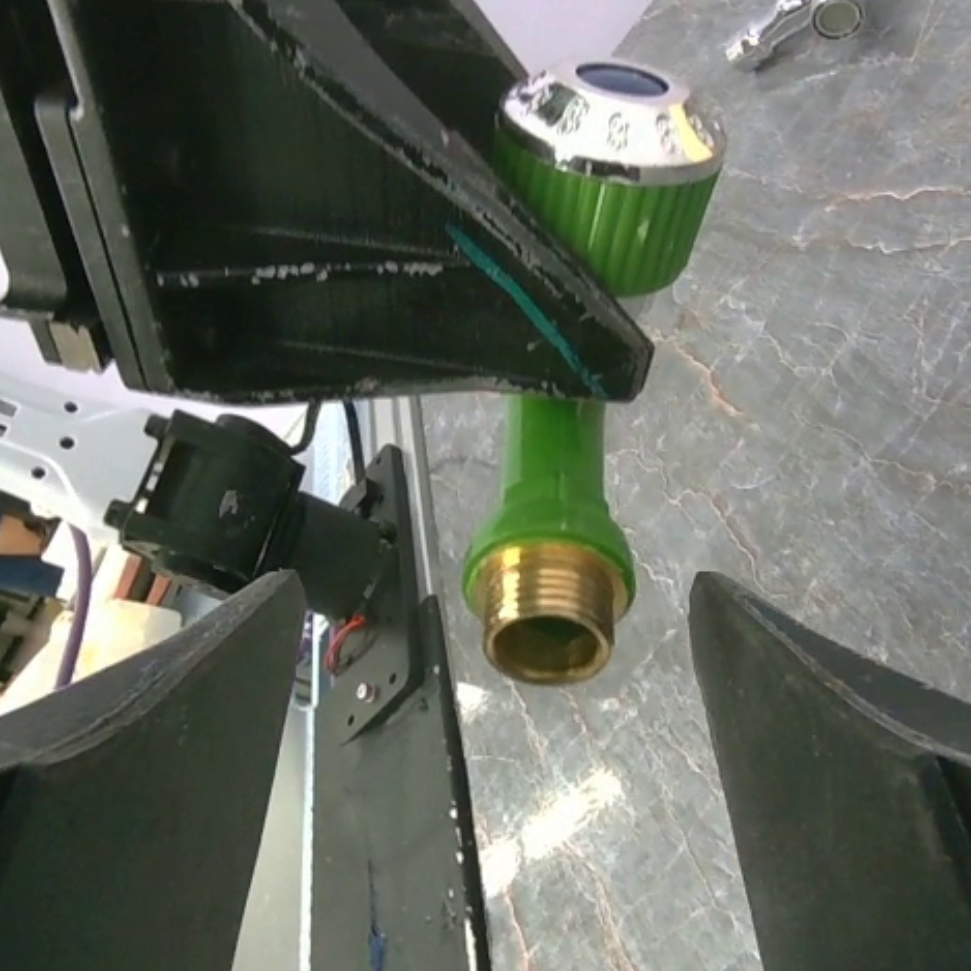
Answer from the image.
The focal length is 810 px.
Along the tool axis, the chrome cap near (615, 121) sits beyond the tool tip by 3.8 cm.
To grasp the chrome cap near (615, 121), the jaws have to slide right.
